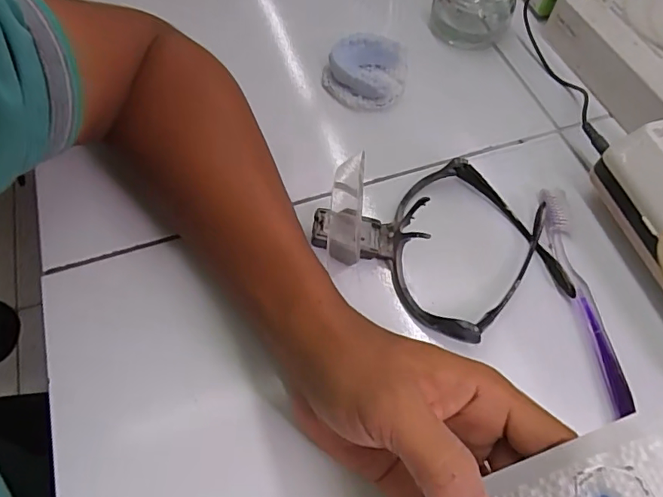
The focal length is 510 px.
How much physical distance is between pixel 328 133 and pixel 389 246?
0.800 meters

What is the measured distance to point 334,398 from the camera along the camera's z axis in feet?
0.770

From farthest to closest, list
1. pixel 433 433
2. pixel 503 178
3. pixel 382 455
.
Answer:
pixel 503 178, pixel 382 455, pixel 433 433

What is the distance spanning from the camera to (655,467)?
0.196 metres

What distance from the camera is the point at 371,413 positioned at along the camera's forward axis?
21.7cm

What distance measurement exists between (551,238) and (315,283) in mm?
182

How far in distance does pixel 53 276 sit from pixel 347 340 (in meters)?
0.213

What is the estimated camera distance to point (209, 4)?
78.2 cm

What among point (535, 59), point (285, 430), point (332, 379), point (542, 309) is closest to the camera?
point (332, 379)

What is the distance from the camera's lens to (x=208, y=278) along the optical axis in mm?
334

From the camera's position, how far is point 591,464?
20.7cm

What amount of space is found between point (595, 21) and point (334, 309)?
34.5cm

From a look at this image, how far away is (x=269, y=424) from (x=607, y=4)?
1.468ft

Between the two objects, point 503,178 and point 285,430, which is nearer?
point 285,430

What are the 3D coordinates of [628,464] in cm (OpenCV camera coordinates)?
(11.8, 8.5, 20.0)

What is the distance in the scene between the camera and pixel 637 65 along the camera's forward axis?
15.73 inches

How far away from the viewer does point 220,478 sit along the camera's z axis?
297 mm

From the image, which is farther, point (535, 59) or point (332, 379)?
point (535, 59)

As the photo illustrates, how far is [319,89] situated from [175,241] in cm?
70.9

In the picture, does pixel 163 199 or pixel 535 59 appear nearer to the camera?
pixel 163 199

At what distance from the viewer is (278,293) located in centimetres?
28.5

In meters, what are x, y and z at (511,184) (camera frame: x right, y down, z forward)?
(0.149, -0.054, 0.411)

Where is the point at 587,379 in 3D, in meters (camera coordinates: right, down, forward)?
(0.166, 0.084, 0.327)
